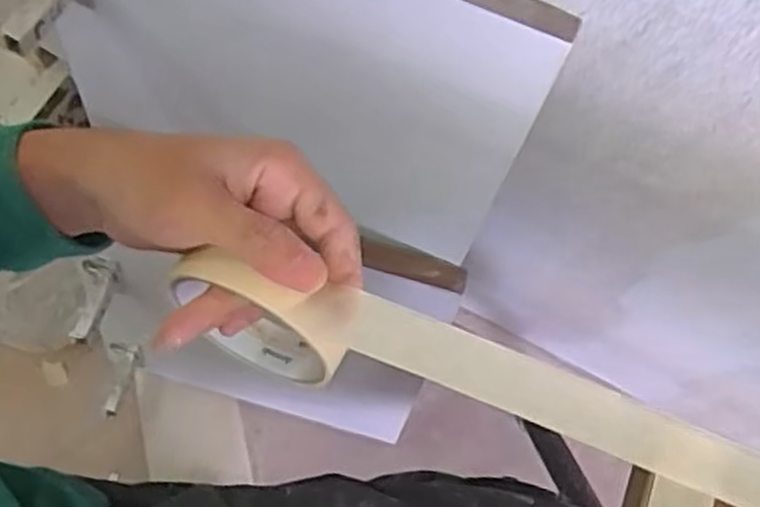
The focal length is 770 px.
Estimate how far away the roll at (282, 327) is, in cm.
35.9
